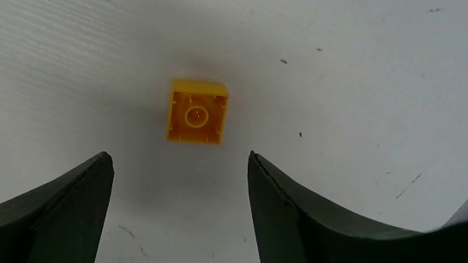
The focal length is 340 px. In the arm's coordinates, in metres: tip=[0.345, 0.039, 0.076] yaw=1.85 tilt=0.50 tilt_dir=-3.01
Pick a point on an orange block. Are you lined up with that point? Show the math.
Orange block: pixel (198, 106)
Going straight down, the gripper lands at: (176, 122)
Gap right in the picture ≈ 0.012 m
Gap up in the picture ≈ 0.010 m
Picture right, in the arm's axes = (cos(yaw), sin(yaw)) = (cos(1.85), sin(1.85)) = (-0.276, 0.961)
Picture up, in the arm's axes = (-sin(yaw), cos(yaw)) = (-0.961, -0.276)
Move = gap right * picture right + gap up * picture up = 0.012 * (-0.276, 0.961) + 0.010 * (-0.961, -0.276) = (-0.013, 0.009) m
Target = tip + move = (0.345, 0.039) + (-0.013, 0.009) = (0.332, 0.048) m
Distance to move = sqrt((-0.013)^2 + 0.009^2) = 0.016 m
Lined up (within 0.02 m)? 0.016 < 0.02, so yes
